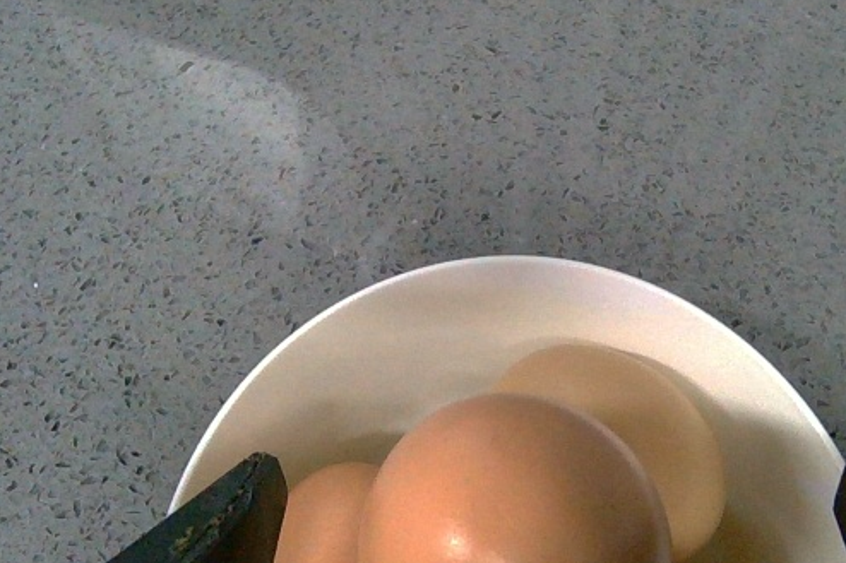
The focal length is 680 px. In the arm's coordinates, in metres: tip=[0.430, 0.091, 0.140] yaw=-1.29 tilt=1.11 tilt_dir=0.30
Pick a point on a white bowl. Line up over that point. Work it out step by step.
White bowl: at (413, 344)
Where the gripper would land: (546, 475)
Error right in the picture ≈ -0.025 m
Error up in the picture ≈ 0.037 m
Picture right, in the arm's axes = (cos(yaw), sin(yaw)) = (cos(-1.29), sin(-1.29)) = (0.277, -0.961)
Picture up, in the arm's axes = (-sin(yaw), cos(yaw)) = (0.961, 0.277)
Move = error right * picture right + error up * picture up = -0.025 * (0.277, -0.961) + 0.037 * (0.961, 0.277) = (0.029, 0.034) m
New position = tip + move = (0.430, 0.091) + (0.029, 0.034) = (0.459, 0.125) m
Distance to move = sqrt(0.029^2 + 0.034^2) = 0.045 m
Lined up to begin with (within 0.02 m)? 0.045 >= 0.02, so no
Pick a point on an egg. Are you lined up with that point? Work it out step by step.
Egg: at (516, 545)
Where the gripper would land: (546, 475)
Error right in the picture ≈ -0.004 m
Error up in the picture ≈ -0.014 m
Picture right, in the arm's axes = (cos(yaw), sin(yaw)) = (cos(-1.29), sin(-1.29)) = (0.277, -0.961)
Picture up, in the arm's axes = (-sin(yaw), cos(yaw)) = (0.961, 0.277)
Move = error right * picture right + error up * picture up = -0.004 * (0.277, -0.961) + (-0.014) * (0.961, 0.277) = (-0.015, 0.000) m
New position = tip + move = (0.430, 0.091) + (-0.015, 0.000) = (0.415, 0.091) m
Distance to move = sqrt((-0.015)^2 + 0.000^2) = 0.015 m
Lined up (within 0.02 m)? 0.015 < 0.02, so yes
